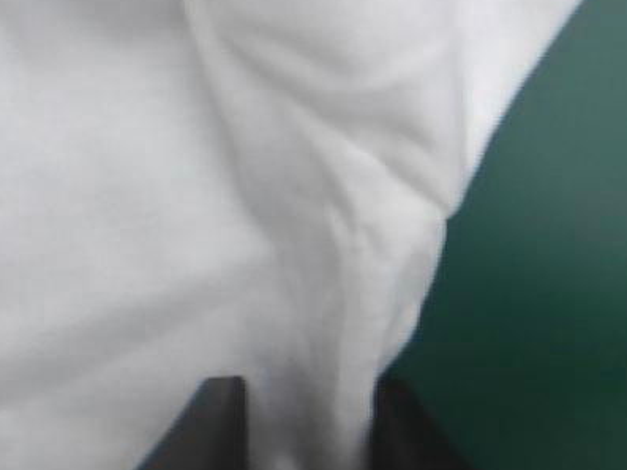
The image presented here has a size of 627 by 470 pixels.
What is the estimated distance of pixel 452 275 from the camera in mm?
117

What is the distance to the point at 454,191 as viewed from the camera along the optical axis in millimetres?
111

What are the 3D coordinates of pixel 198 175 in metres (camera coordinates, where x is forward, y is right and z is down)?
(0.115, -0.017, -0.009)

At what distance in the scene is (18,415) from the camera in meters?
0.122

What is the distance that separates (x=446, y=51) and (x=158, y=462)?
6.4 centimetres

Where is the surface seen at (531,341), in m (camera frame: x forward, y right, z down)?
(0.119, 0.033, 0.016)

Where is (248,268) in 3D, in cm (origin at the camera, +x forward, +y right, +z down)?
(11.7, -1.0, 0.5)

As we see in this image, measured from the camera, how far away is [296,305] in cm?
11.6

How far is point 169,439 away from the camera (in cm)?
9.7

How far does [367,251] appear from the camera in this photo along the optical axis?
0.110 metres

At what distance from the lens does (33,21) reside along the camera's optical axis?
11.1cm

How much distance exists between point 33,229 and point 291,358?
43 millimetres

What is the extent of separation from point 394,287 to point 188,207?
33mm

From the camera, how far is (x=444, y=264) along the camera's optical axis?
0.117 metres

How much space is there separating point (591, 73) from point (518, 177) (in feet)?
0.056

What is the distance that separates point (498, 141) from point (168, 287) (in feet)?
0.173

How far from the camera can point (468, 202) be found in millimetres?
114

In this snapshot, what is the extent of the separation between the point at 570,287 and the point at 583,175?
0.017 metres
